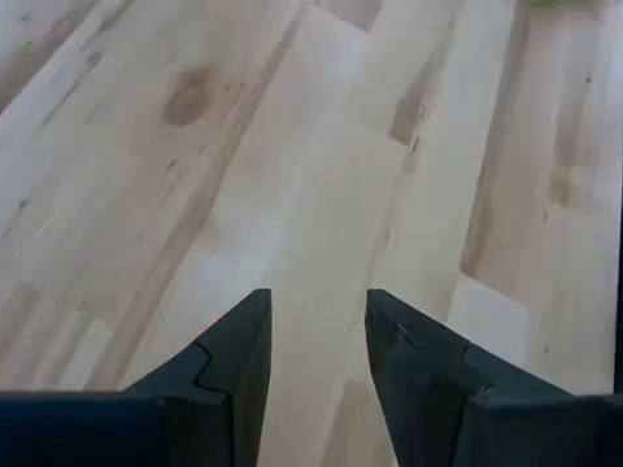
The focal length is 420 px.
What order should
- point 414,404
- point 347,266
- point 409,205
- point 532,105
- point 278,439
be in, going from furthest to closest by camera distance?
point 532,105 → point 409,205 → point 347,266 → point 278,439 → point 414,404

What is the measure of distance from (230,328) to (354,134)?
16.6 cm

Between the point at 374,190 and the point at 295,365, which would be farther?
the point at 374,190

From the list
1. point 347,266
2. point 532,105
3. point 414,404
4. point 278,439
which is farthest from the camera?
point 532,105

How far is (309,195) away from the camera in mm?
204

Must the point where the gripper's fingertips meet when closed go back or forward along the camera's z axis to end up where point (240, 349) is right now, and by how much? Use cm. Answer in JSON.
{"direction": "back", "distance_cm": 3.9}

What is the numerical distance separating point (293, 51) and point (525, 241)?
16.4 centimetres

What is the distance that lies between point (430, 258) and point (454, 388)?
0.154 metres

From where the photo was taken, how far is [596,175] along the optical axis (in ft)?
0.892

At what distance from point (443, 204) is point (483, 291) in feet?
0.160

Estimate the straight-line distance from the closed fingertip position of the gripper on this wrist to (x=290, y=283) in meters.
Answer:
0.077

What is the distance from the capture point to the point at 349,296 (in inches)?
7.58

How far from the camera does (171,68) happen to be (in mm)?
204

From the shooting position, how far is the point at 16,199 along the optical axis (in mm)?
161

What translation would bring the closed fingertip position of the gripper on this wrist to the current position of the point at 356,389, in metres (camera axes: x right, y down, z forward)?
(0.016, 0.046, 0.069)

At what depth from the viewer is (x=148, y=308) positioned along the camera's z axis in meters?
0.164

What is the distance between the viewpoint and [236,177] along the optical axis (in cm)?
19.5

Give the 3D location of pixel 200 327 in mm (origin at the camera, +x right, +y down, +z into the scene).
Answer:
(-45, 38, 168)

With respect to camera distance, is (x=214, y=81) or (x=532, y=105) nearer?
(x=214, y=81)

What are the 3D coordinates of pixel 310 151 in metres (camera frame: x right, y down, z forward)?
(-0.001, -0.041, 0.213)

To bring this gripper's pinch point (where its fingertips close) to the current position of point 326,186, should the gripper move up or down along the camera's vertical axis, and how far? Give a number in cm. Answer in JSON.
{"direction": "up", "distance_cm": 4.3}

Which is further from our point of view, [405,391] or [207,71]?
[207,71]

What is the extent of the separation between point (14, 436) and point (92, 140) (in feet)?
0.568

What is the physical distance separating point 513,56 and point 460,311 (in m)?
0.187

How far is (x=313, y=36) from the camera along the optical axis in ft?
0.787

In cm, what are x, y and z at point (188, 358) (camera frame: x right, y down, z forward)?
(-2.0, 2.0, 6.7)

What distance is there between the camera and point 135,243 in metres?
0.171
